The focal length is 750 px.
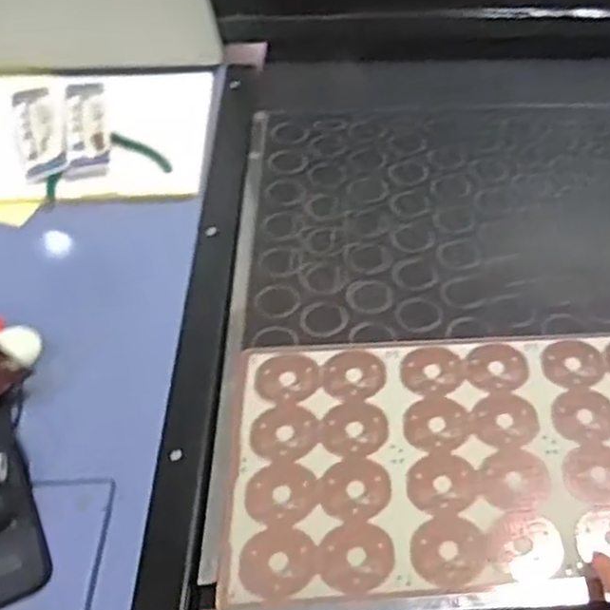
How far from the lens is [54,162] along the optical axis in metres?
0.900

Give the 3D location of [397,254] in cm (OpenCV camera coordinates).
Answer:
(9.7, -4.7, 76.7)

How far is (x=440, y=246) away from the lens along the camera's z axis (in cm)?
76.9

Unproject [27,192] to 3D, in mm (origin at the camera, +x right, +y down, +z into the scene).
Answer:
(-270, -103, 873)

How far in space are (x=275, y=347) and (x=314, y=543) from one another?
0.203 meters

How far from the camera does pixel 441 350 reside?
2.204 feet

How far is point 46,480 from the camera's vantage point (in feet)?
2.043

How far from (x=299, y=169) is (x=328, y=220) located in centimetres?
9.5

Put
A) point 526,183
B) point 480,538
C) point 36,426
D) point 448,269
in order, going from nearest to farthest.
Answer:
point 480,538 → point 36,426 → point 448,269 → point 526,183

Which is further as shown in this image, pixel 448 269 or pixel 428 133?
pixel 428 133

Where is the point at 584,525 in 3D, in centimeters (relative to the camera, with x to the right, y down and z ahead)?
(21.2, 16.6, 52.6)

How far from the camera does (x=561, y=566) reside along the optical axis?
50.4cm

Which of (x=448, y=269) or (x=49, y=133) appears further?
(x=49, y=133)

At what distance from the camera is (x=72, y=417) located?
26.30 inches

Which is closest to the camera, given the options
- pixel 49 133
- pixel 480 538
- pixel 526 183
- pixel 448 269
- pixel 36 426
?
pixel 480 538

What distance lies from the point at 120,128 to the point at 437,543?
608mm

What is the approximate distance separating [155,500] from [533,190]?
510 millimetres

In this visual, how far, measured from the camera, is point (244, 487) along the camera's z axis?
59.3 centimetres

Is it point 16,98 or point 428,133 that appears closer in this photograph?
point 428,133

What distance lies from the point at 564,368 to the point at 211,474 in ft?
1.028

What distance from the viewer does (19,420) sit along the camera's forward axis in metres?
0.671

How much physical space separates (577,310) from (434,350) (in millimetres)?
147

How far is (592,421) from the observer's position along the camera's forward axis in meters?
0.591
